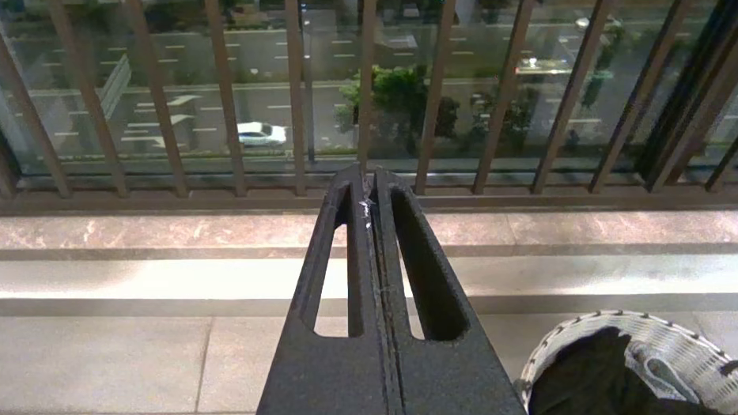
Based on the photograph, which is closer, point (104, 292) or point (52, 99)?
point (52, 99)

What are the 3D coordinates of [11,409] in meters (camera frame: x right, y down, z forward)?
(-0.794, 0.449, 1.071)

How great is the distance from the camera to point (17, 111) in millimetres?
1012

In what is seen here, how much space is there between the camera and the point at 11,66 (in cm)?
87.9

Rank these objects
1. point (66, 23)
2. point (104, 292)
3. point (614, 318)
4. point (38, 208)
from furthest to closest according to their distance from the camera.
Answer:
point (104, 292) → point (38, 208) → point (614, 318) → point (66, 23)

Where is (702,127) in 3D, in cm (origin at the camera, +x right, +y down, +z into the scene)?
(65.7, -15.9, 108.5)

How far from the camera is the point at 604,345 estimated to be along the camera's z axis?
0.940m

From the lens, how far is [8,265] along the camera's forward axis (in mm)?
1119

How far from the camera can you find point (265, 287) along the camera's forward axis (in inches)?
48.05

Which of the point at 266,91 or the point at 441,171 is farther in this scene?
the point at 441,171

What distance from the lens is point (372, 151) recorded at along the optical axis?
1.098 metres

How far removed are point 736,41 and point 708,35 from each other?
0.051m

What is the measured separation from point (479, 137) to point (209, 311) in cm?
75.8

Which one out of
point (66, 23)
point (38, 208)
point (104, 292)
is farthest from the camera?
point (104, 292)

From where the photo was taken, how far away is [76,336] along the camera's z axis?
1.202 meters

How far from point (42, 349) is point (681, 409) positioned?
4.302 ft

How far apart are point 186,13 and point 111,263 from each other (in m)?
0.607

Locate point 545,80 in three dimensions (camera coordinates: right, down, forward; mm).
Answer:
(326, -239, 1002)

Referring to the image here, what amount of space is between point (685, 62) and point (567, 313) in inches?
24.58

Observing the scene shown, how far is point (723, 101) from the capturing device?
3.397 feet

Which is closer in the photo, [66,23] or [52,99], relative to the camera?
[66,23]

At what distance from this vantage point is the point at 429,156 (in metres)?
1.084

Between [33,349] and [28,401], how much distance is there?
0.434ft
